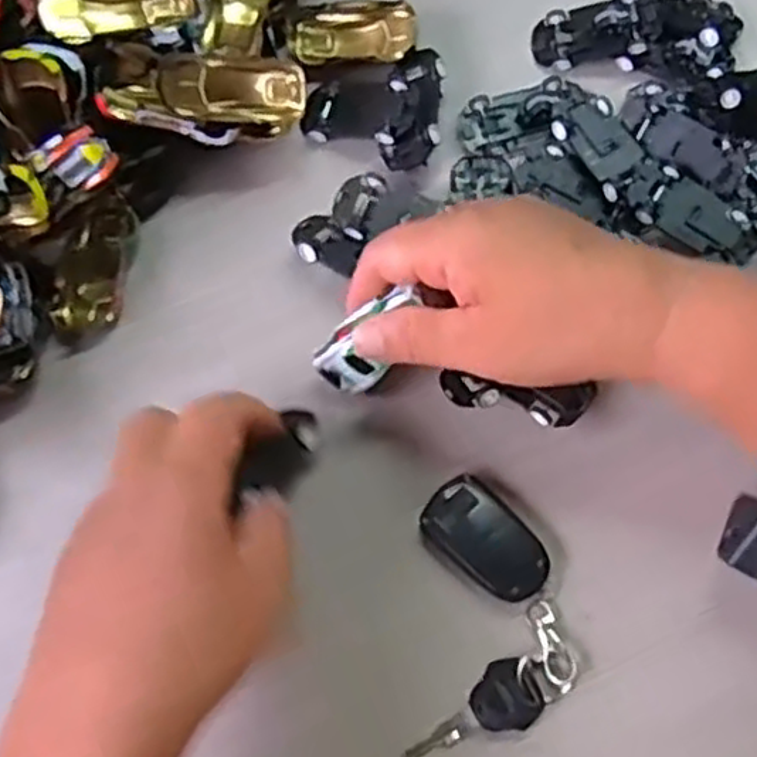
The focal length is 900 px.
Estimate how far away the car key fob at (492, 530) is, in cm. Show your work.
Edges: (432, 494), (542, 591)
True span ≈ 6.2 cm
Span in pixels = √((542 - 432)² + (591 - 494)²) = 147 px
Depth = focal length × true span / span in pixels = 900 × 6.2 / 147 = 38.0 cm
